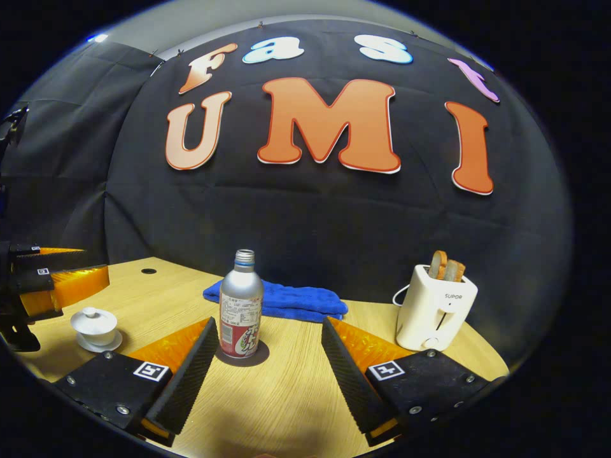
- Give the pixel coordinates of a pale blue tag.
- I can't spot any pale blue tag.
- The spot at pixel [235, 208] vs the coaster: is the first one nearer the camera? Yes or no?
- No.
